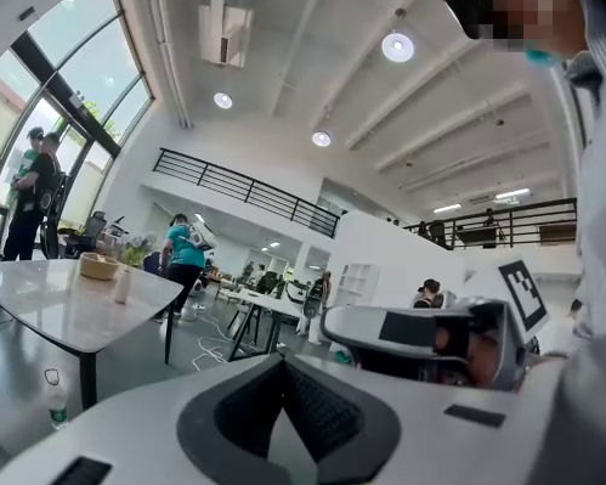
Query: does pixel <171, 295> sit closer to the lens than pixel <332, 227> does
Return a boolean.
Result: true
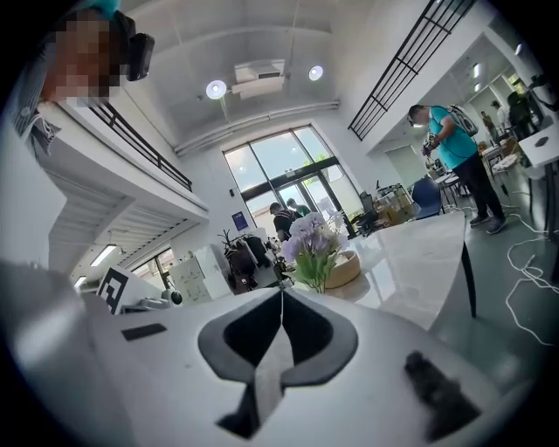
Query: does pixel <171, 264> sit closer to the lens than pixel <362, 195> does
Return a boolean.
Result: true
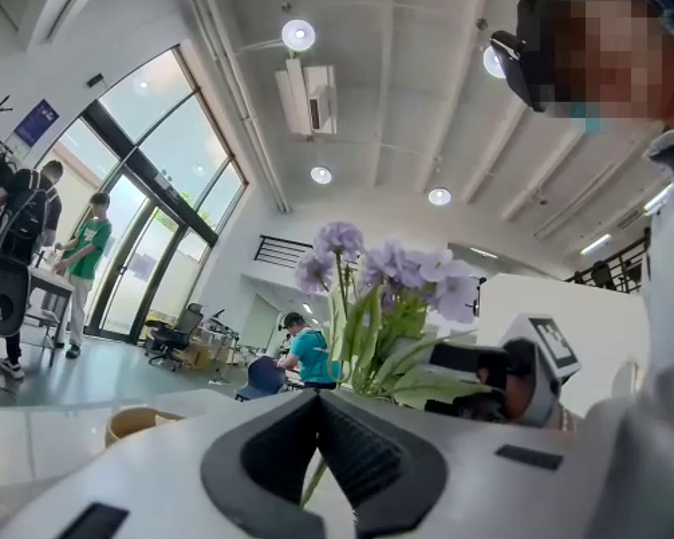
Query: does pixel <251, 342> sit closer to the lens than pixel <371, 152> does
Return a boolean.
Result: false
